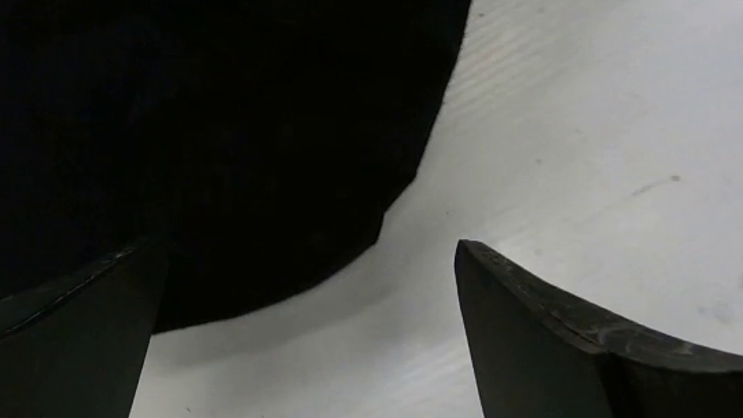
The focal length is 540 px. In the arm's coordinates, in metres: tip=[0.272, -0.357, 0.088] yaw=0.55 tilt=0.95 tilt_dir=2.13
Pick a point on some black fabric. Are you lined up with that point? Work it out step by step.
Black fabric: pixel (201, 48)
Going straight down, the gripper lands at: (317, 245)
Gap right in the picture ≈ -0.044 m
Gap up in the picture ≈ 0.075 m
Picture right, in the arm's axes = (cos(yaw), sin(yaw)) = (cos(0.55), sin(0.55)) = (0.853, 0.523)
Picture up, in the arm's axes = (-sin(yaw), cos(yaw)) = (-0.523, 0.853)
Move = gap right * picture right + gap up * picture up = -0.044 * (0.853, 0.523) + 0.075 * (-0.523, 0.853) = (-0.077, 0.041) m
New position = tip + move = (0.272, -0.357) + (-0.077, 0.041) = (0.195, -0.316) m
Distance to move = sqrt((-0.077)^2 + 0.041^2) = 0.087 m
Lined up (within 0.02 m)? 0.087 >= 0.02, so no
